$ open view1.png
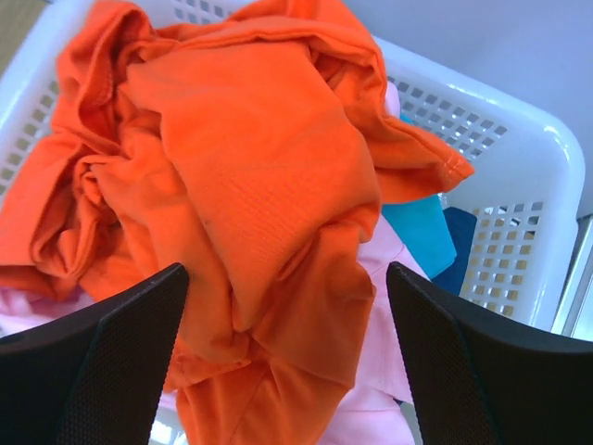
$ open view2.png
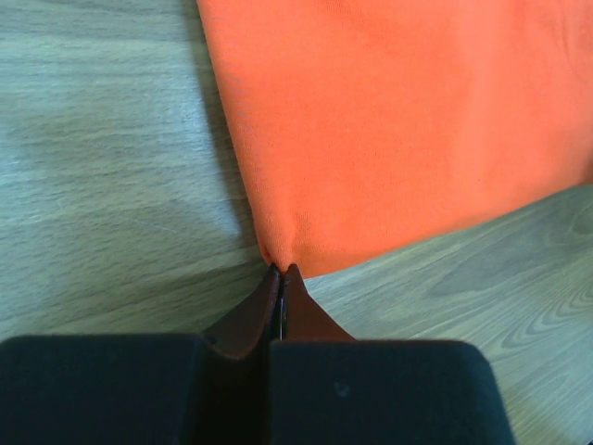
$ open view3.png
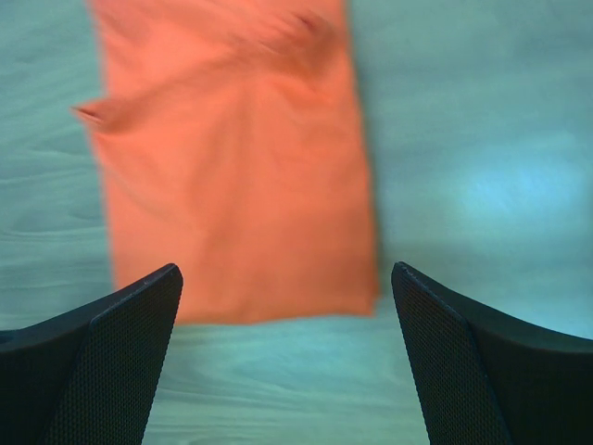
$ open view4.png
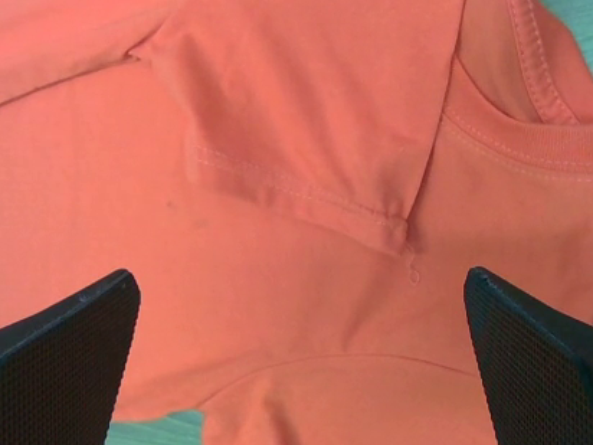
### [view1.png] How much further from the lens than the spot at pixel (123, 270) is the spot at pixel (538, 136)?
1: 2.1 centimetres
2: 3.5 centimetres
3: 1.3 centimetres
2

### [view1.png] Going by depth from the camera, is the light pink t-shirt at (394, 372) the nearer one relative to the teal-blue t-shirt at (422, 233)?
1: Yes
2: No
1

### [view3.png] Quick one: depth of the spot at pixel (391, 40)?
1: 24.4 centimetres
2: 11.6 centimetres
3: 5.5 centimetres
1

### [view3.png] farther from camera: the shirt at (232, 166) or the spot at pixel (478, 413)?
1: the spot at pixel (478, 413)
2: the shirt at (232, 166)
2

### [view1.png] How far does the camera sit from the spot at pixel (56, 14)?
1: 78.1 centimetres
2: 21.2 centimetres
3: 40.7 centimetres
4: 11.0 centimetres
2

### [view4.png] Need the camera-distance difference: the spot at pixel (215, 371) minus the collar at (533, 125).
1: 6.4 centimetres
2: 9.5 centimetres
2

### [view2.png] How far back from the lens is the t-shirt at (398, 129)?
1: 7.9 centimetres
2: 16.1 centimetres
2

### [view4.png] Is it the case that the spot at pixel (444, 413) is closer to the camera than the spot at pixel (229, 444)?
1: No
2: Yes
2

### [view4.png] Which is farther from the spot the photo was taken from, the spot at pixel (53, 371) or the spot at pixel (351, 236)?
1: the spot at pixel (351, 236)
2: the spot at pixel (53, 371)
1

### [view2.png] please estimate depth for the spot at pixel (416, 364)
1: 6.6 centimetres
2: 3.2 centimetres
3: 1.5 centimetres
2

